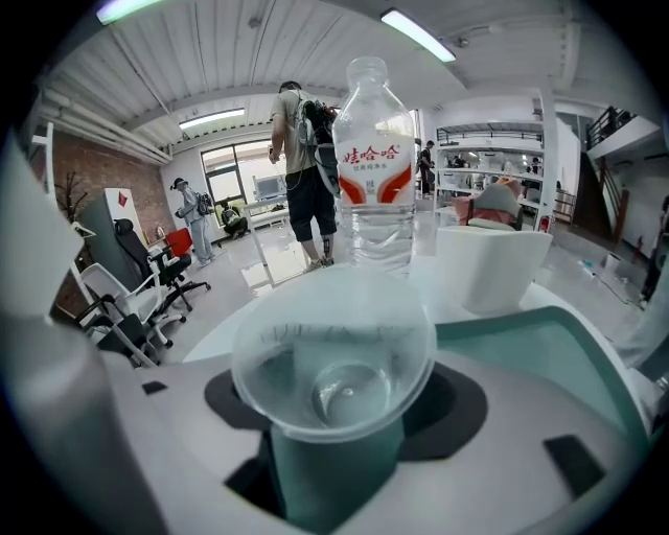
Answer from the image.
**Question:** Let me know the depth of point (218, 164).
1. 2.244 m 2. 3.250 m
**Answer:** 2

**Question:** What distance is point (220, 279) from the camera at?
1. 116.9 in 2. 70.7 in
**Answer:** 2

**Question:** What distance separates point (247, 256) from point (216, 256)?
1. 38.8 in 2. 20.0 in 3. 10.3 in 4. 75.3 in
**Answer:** 1

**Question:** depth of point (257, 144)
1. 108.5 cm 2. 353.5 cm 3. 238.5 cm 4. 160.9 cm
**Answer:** 2

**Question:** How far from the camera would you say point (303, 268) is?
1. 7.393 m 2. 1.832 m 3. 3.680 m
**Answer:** 2

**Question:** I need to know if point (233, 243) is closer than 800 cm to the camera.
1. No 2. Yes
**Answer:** 2

